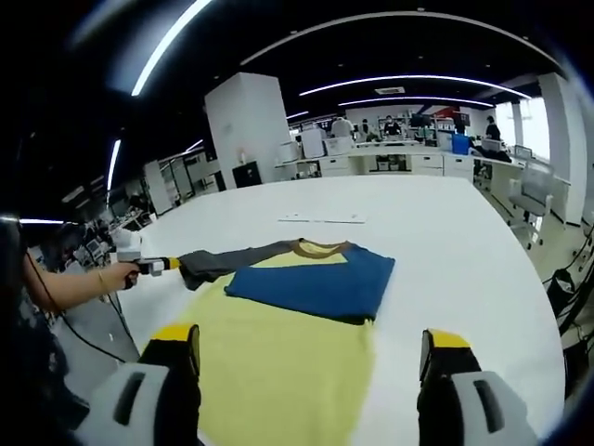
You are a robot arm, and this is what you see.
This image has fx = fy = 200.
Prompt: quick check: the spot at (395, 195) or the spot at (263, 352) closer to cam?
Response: The spot at (263, 352).

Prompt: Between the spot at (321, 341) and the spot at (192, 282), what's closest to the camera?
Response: The spot at (321, 341).

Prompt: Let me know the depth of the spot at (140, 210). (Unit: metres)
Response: 3.721 m.

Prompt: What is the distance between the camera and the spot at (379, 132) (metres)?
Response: 4.830 m.

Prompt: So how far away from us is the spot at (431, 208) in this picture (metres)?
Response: 0.529 m.

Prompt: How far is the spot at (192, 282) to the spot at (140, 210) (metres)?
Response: 5.296 m.

